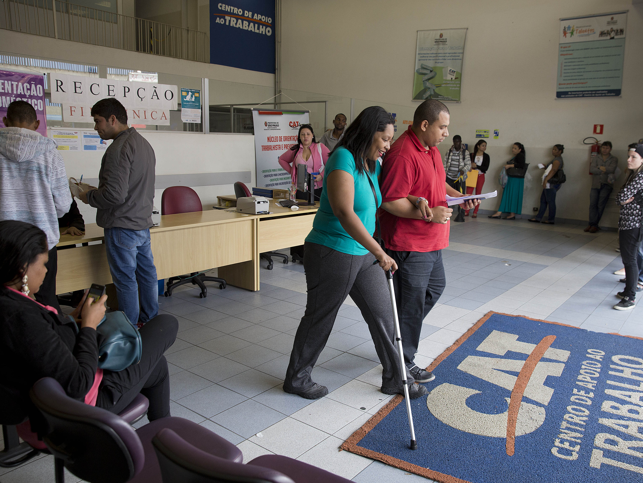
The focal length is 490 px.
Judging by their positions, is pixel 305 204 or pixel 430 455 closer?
pixel 430 455

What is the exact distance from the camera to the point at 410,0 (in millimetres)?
11118

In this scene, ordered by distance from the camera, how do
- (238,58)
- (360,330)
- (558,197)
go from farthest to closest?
(238,58)
(558,197)
(360,330)

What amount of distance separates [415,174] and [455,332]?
171 centimetres

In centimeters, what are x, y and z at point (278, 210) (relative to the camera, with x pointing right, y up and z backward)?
(-46, 33, -523)

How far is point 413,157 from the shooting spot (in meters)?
2.65

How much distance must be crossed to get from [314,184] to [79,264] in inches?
115

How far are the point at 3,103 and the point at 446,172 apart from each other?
26.3ft

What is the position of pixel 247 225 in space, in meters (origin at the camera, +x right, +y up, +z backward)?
(-0.72, 0.15, -4.79)

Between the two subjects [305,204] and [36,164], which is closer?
[36,164]

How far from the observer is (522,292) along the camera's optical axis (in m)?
5.09

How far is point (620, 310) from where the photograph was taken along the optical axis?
4529mm

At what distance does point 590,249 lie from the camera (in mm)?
7486

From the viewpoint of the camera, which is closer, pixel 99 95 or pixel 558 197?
pixel 99 95

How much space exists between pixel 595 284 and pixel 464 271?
141 cm

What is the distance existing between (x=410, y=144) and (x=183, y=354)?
6.80 ft

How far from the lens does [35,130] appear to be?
3327mm

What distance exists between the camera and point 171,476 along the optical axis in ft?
3.52

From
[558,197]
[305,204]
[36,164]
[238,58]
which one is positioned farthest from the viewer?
[238,58]

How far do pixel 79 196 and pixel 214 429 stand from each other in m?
1.94

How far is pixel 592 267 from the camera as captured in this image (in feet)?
20.5

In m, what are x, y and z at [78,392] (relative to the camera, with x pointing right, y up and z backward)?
(-0.76, -0.47, -1.54)

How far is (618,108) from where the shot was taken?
9.11m
